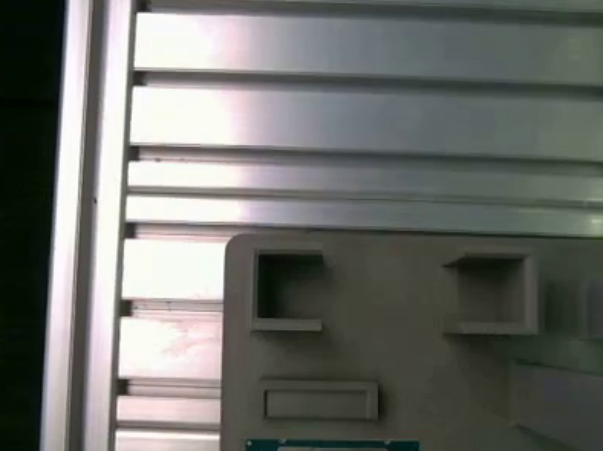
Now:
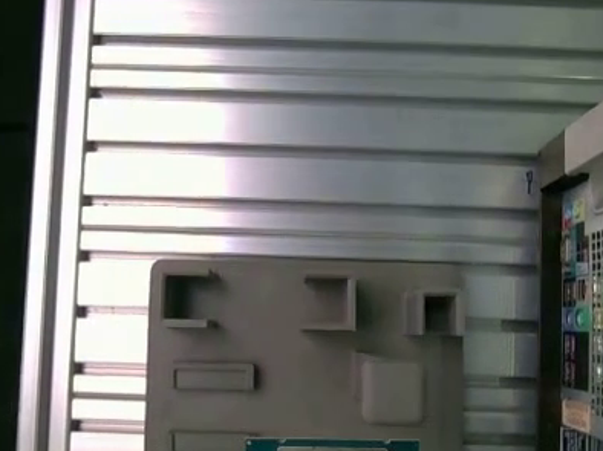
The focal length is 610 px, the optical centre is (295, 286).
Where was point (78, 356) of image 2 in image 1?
[123, 367]
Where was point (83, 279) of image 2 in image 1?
[129, 262]
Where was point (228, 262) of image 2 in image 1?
[339, 239]
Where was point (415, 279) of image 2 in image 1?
[598, 261]
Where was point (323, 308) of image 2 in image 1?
[466, 303]
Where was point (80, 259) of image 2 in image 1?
[125, 235]
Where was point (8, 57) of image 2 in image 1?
[12, 27]
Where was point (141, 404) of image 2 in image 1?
[213, 436]
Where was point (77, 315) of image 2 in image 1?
[120, 311]
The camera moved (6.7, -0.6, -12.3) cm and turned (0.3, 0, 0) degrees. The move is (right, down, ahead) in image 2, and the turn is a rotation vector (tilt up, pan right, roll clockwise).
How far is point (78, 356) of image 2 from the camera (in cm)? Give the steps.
Same point in image 1: (123, 367)
Lens distortion: small
With the camera's turn undone = (123, 367) rotated by (-0.3, 0, 0) degrees = (123, 370)
Parallax in x = 123 - 78 = 45 px
Pixels from centre = 123 - 295 = -172 px
Depth = (focal length · move right - pixels from centre · move ahead) / parallax = (610 · 6.7 - (-172) · (-12.3)) / 45 = (4087 - 2115.6) / 45 = 1971.4 / 45 = 43.8 cm
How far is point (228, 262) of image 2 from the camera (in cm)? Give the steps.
Same point in image 1: (339, 239)
Lens distortion: small
With the camera's turn undone = (339, 239) rotated by (-0.3, 0, 0) degrees = (339, 242)
Parallax in x = 339 - 228 = 111 px
Pixels from centre = 339 - 295 = 44 px
Depth = (focal length · move right - pixels from centre · move ahead) / parallax = (610 · 6.7 - 44 · (-12.3)) / 111 = (4087 - (-541.2)) / 111 = 4628.2 / 111 = 41.7 cm
